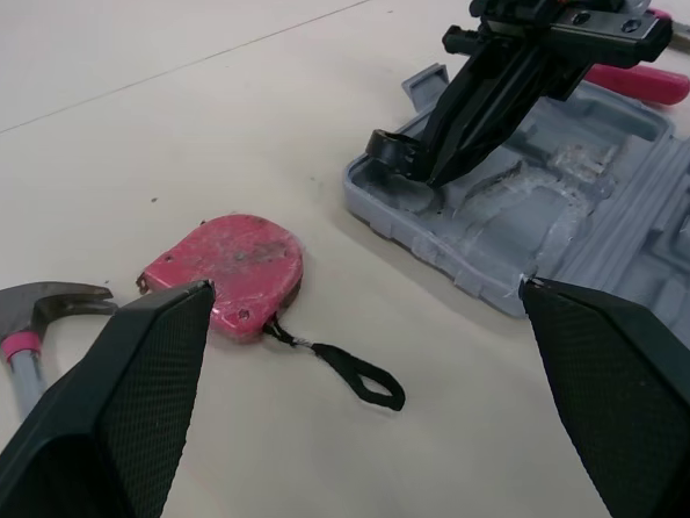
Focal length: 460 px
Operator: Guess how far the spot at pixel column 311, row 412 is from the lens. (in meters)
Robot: 0.170
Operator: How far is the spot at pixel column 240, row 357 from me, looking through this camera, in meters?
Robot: 0.184
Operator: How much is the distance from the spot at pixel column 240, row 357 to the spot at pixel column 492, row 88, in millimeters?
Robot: 157
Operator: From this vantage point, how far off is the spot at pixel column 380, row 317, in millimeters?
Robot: 200
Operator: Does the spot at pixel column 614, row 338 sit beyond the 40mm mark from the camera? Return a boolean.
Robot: True
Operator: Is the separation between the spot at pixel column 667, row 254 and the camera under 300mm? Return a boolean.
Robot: True
